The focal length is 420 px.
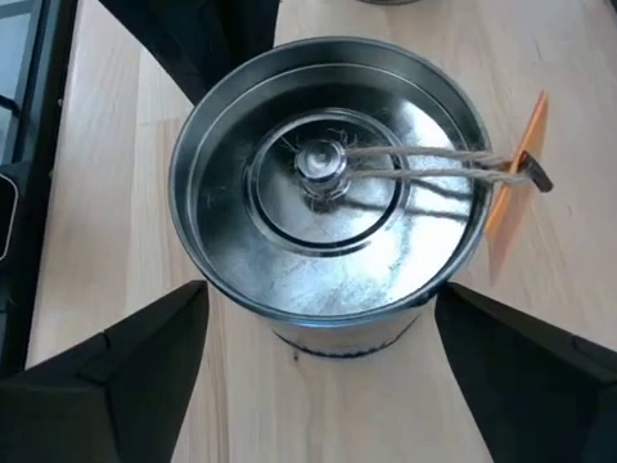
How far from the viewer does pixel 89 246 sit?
19.9 cm

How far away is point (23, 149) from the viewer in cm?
21.9

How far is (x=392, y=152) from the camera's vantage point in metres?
0.101

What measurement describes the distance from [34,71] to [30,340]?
16.1cm

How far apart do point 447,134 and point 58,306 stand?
184mm

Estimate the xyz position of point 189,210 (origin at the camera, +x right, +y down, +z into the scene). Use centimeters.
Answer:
(-3.0, -0.5, 10.2)

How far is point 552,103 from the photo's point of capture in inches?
7.69

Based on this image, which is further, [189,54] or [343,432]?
[343,432]

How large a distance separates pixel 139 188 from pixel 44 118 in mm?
80

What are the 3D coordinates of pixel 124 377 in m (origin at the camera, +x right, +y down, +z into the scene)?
(-0.028, 0.022, 0.061)

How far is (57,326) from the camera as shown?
0.186 m

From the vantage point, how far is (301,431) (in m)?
0.159

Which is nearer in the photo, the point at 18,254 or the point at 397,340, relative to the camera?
the point at 397,340

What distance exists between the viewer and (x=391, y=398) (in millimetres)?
160

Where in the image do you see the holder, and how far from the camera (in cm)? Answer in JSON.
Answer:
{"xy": [327, 193], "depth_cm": 10.1}

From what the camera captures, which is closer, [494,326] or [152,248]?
[494,326]

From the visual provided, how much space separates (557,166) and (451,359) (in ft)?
0.414

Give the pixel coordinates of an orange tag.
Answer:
[516,193]

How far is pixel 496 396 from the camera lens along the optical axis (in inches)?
3.27
